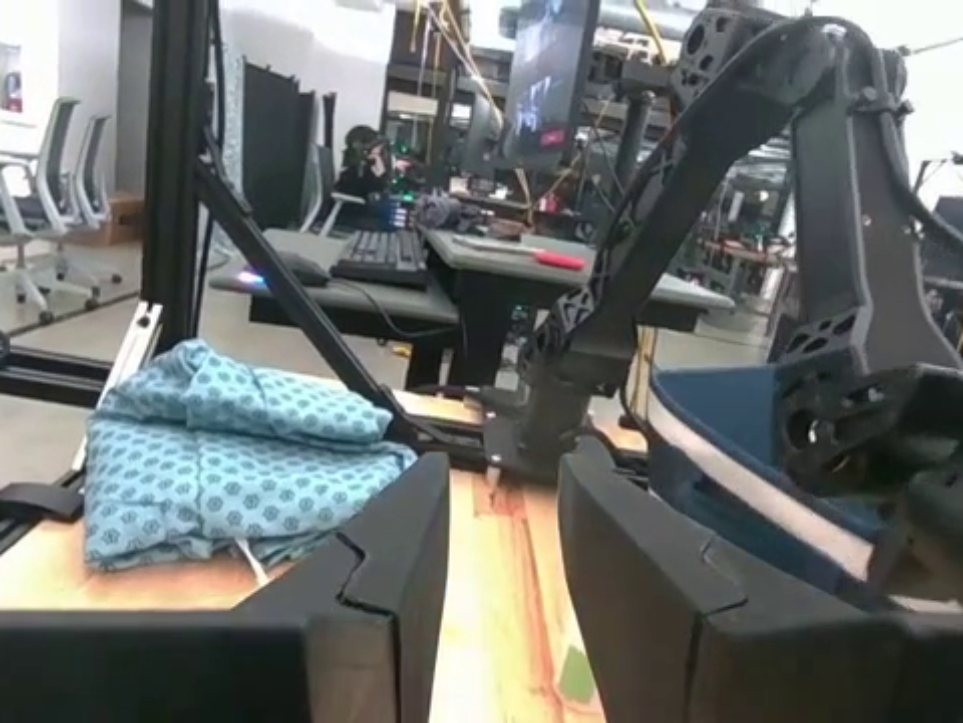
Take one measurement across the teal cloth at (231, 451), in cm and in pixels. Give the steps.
Physical size ≈ 23.1 cm
Endpoints: (86, 455), (407, 447)
Apparent size = √((407 - 86)² + (455 - 447)²) = 321 px
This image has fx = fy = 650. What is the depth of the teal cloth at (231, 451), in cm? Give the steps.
Distance from the camera = focal length · physical size / apparent size = 650 · 23.1 / 321 = 46.8 cm
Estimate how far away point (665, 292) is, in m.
0.998
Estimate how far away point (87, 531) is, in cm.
38.5
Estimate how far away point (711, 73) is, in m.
0.410
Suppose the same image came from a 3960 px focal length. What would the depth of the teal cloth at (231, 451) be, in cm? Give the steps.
Distance from the camera = focal length · physical size / apparent size = 3960 · 23.1 / 321 = 285.0 cm
